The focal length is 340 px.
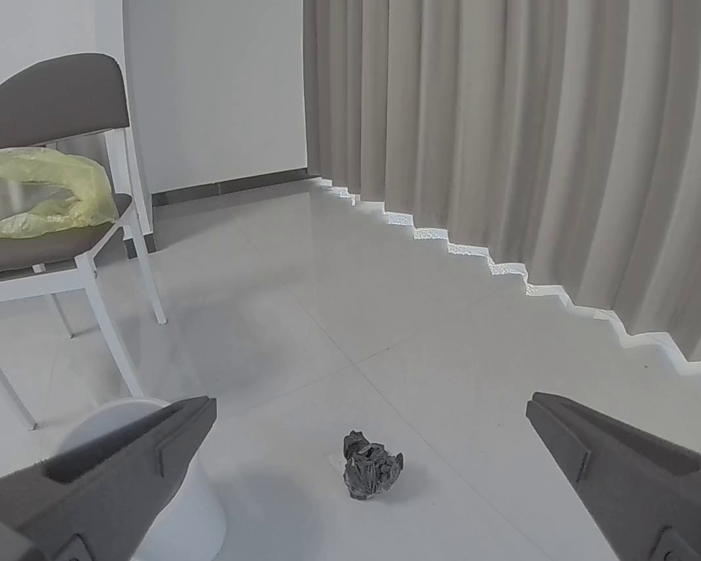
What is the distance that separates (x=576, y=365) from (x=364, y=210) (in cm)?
138.5

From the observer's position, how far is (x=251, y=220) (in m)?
1.80

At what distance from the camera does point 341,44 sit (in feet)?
5.53

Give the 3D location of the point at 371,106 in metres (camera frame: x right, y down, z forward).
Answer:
(0.104, -0.902, 1.624)

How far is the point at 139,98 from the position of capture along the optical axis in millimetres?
1688

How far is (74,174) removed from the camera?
1.625ft

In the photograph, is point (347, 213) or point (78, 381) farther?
point (347, 213)

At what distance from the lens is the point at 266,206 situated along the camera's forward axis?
200.3cm

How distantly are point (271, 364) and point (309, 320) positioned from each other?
21.0cm

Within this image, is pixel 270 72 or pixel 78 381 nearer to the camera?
pixel 78 381

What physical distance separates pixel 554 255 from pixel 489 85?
66.3 cm

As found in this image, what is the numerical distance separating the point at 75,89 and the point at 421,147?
126.4 cm

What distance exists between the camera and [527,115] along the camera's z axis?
3.160 ft

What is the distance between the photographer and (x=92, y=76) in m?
0.62

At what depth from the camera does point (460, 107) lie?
45.44 inches

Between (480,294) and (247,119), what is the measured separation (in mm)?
1871

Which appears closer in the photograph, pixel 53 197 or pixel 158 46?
pixel 53 197

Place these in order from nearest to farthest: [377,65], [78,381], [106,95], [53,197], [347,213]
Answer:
[53,197] < [106,95] < [78,381] < [377,65] < [347,213]

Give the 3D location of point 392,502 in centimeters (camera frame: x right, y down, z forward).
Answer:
(7.3, 40.8, 57.1)

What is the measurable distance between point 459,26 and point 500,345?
3.844 feet

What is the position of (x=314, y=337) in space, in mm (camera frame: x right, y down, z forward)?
(-104, 166, 980)

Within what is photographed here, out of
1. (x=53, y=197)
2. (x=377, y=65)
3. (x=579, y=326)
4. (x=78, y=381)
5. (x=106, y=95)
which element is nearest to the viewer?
(x=53, y=197)

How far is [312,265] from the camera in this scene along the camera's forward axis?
1358 millimetres
